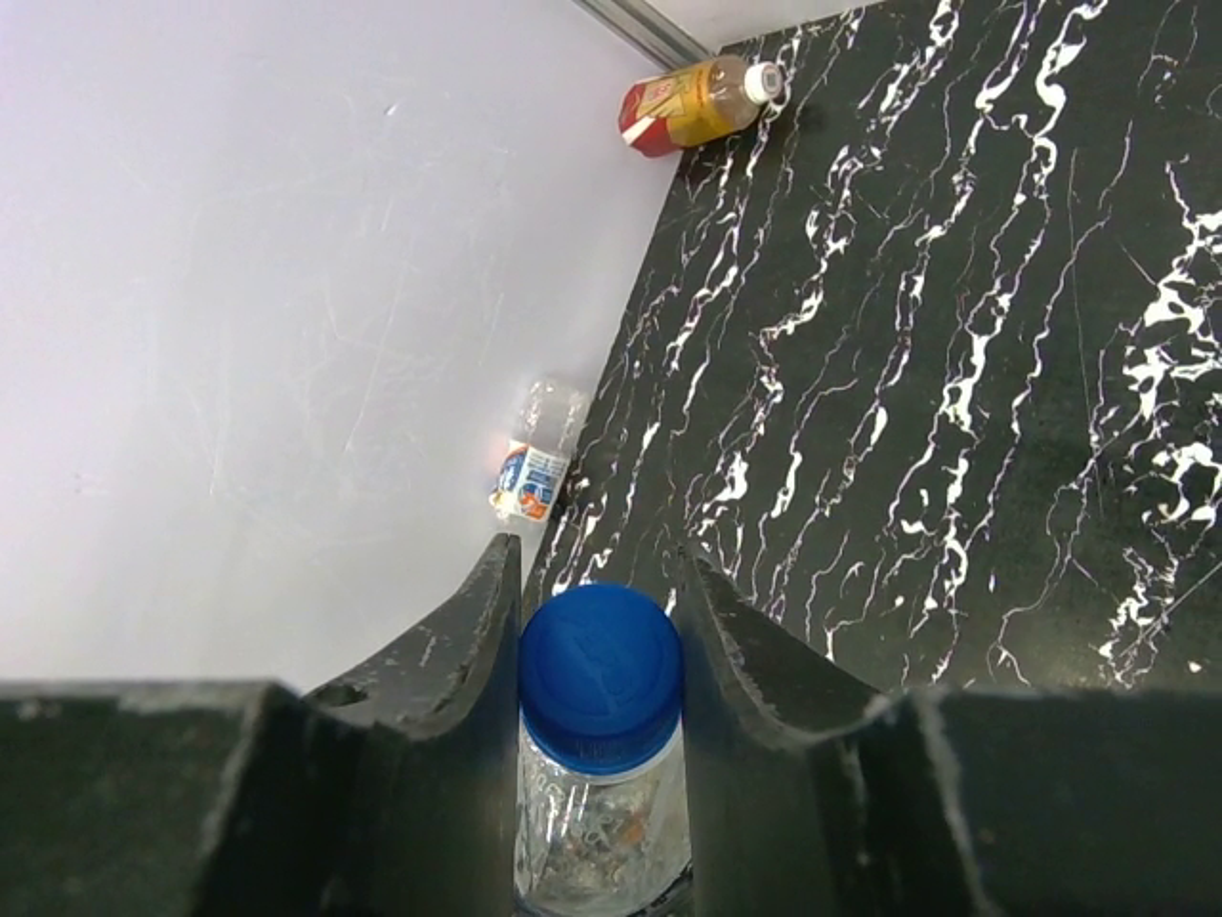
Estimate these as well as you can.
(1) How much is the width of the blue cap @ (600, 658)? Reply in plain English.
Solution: The blue cap @ (600, 658): about 1.7 centimeters.
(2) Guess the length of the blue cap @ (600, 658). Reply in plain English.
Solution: It comes to about 3.0 centimeters.
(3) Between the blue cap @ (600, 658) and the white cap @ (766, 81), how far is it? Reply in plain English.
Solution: Around 65.1 centimeters.
